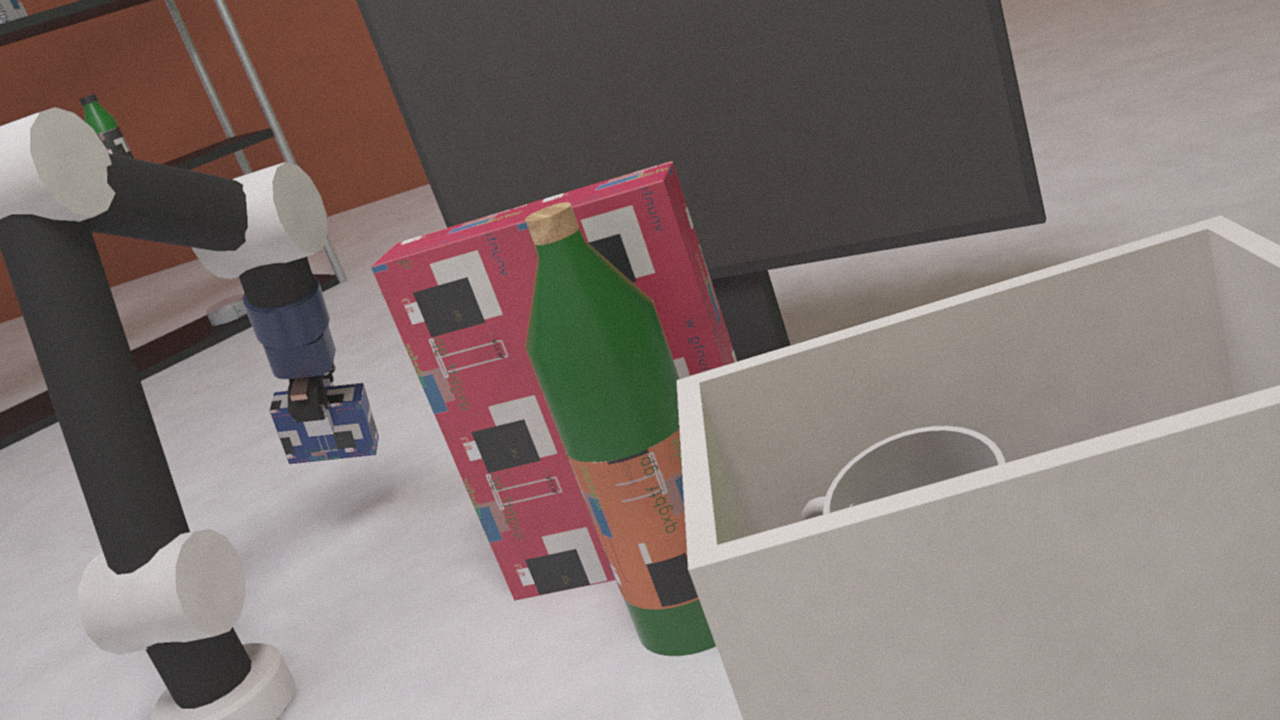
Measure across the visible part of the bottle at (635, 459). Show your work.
Physical span ≈ 31.6 cm
Opposite edges: (548, 207), (702, 651)
Apparent span = √((702 - 548)² + (651 - 207)²) = 470 px
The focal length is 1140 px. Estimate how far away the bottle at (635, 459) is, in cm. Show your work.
Depth = focal length × physical span / apparent span = 1140 × 31.6 / 470 = 76.6 cm
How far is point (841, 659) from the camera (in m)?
0.463
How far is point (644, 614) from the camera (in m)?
0.777
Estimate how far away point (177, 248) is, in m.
3.319
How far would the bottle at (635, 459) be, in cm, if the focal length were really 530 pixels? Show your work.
Depth = focal length × physical span / apparent span = 530 × 31.6 / 470 = 35.6 cm
